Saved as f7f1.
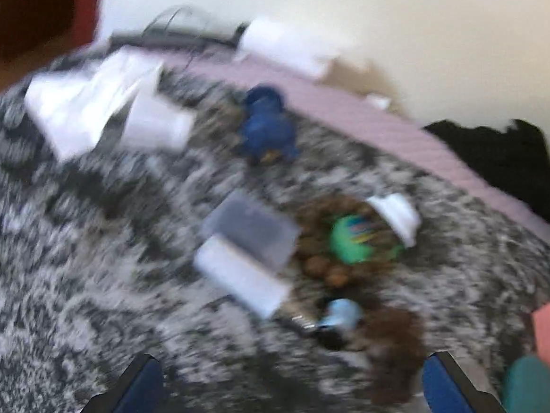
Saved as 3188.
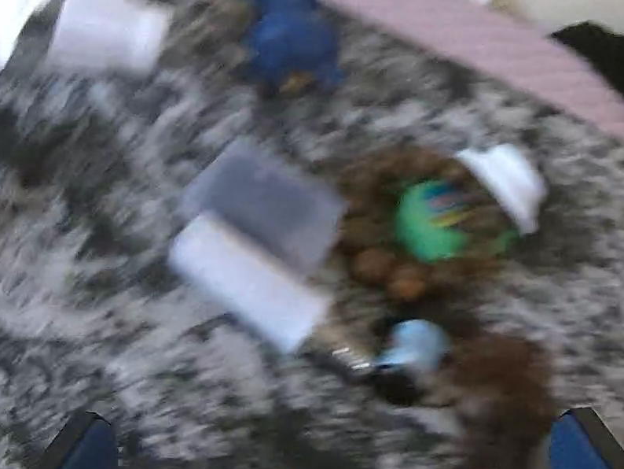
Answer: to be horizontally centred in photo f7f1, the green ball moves left.
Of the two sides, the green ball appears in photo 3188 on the right.
